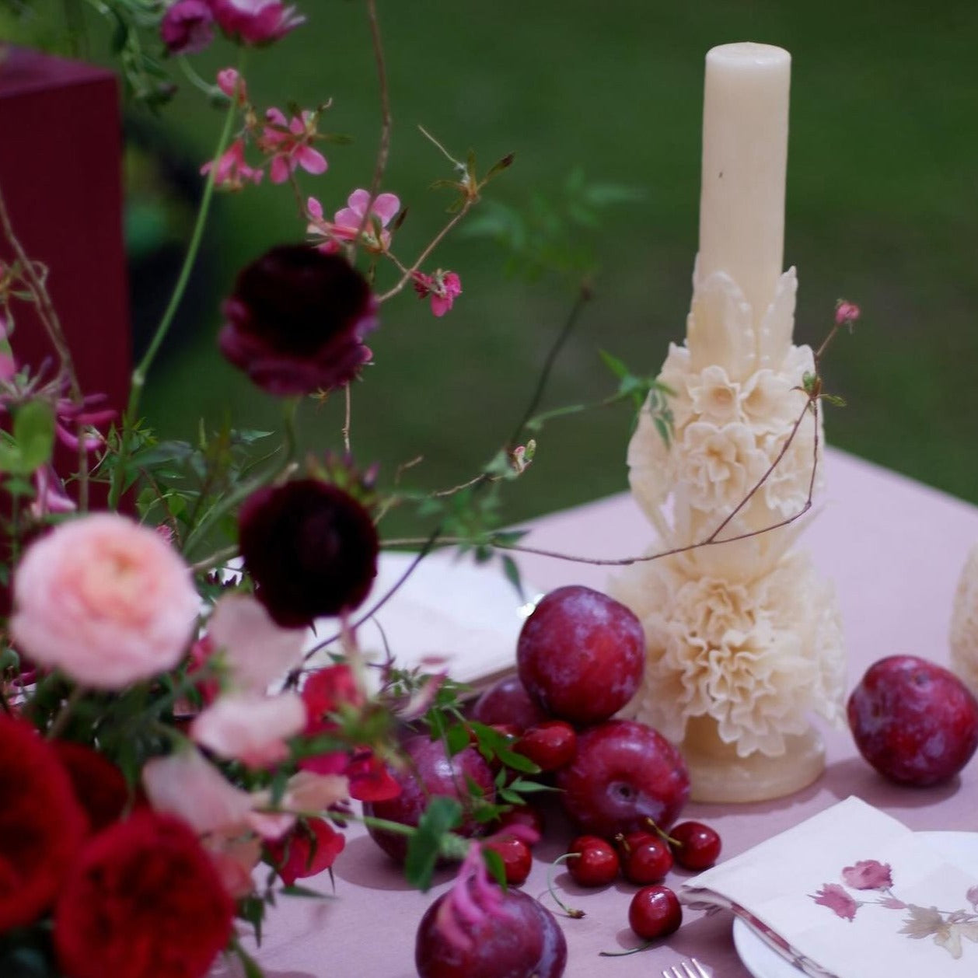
What's the end-to-end length of the carved floral candle near column 714, row 466?
Options: 10.9 cm | 6.5 cm | 18.3 cm | 30.7 cm
-> 30.7 cm
How much is the distance from the carved floral candle near column 714, row 466 to the dark red plum near column 581, row 654?
Options: 15.1 cm | 23.7 cm | 9.7 cm
-> 9.7 cm
Next: the dark red plum near column 581, row 654 or the green stem near column 171, row 306, which is closer to the camera?
Options: the green stem | the dark red plum
-> the green stem
Give the depth of the carved floral candle near column 714, row 466 relative to the camera.
Options: 91.3 cm | 64.0 cm
-> 91.3 cm
How wide is the carved floral candle near column 714, row 466 from the gripper's point of view?
Options: 14.3 cm | 7.7 cm | 4.1 cm | 2.2 cm
-> 7.7 cm
